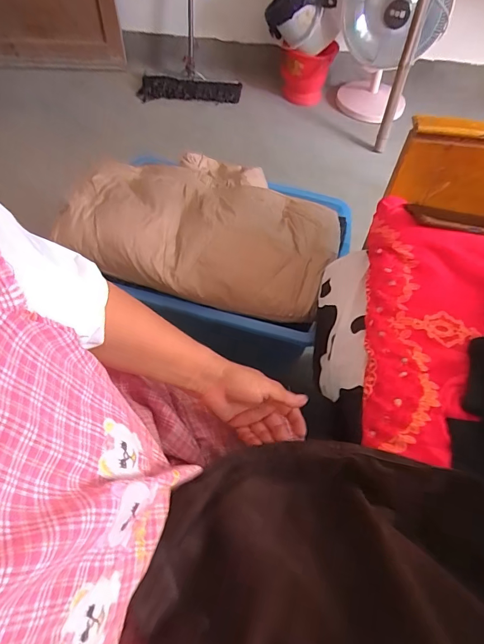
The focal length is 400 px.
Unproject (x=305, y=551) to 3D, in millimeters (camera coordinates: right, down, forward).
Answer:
(60, 218, 377)

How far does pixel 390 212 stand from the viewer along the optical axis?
0.65 metres

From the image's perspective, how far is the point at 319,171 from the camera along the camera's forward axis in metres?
1.70

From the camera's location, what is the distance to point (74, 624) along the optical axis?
24.3 centimetres

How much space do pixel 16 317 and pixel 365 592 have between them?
0.36m

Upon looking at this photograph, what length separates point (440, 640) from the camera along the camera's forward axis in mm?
328

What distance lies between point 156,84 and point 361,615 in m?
2.03

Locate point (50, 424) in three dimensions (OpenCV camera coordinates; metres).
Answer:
(-0.122, 0.066, 0.254)

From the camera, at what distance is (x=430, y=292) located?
590 mm

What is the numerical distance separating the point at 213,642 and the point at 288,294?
0.56m

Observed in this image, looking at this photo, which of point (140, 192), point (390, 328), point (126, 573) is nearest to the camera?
point (126, 573)

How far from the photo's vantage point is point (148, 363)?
46.3 centimetres

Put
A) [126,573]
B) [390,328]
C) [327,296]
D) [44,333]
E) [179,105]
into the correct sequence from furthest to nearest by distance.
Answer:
1. [179,105]
2. [327,296]
3. [390,328]
4. [126,573]
5. [44,333]

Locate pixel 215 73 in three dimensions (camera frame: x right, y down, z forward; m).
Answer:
(-0.124, -1.159, 1.856)

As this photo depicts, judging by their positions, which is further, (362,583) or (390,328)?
(390,328)

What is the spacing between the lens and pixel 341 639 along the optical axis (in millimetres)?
334

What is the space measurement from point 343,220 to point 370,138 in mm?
1159

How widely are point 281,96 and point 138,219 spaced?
1.44m

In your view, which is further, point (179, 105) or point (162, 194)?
point (179, 105)

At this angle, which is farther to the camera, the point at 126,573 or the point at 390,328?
the point at 390,328

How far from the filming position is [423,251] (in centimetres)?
60.6

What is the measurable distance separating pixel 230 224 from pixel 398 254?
321 mm

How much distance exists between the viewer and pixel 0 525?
205 millimetres
